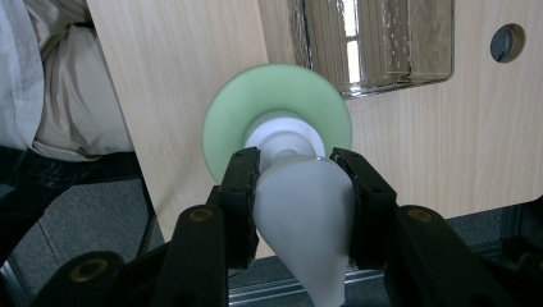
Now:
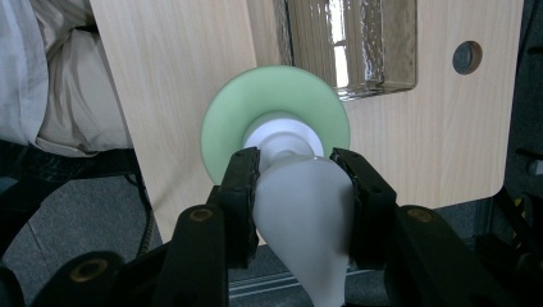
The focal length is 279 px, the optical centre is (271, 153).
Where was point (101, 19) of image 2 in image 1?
[96, 12]
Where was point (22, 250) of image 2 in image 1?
[35, 253]
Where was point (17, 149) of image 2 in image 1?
[15, 154]
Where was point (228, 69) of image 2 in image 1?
[236, 63]
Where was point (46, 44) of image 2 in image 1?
[40, 40]
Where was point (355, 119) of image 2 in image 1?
[378, 116]
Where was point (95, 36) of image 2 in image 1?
[93, 31]
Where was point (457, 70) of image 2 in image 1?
[495, 58]
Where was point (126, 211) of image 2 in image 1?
[136, 214]
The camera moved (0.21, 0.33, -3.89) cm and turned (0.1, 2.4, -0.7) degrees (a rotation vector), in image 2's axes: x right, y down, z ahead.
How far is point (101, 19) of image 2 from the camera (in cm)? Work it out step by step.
Same point in image 1: (96, 12)
Lens distortion: small
Without the rotation = (96, 12) rotated by (-0.1, -2.4, 0.7) degrees = (81, 6)
Shift in x = 81 − 101 = -20 px
Pixels from centre = 81 − 271 = -190 px
Depth = (focal length × move right − pixels from centre × move ahead) / shift = (279 × 0.21 − (-190) × (-3.89)) / (-20) = (58.59 − 739.1) / (-20) = -680.51 / (-20) = 34.0 cm
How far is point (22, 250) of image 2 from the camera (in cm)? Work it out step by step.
Same point in image 1: (35, 253)
Lens distortion: small
Without the rotation = (35, 253) rotated by (-0.1, -2.4, 0.7) degrees = (13, 254)
Shift in x = 13 − 22 = -9 px, too small to triangulate
Depth ≈ 102.6 cm
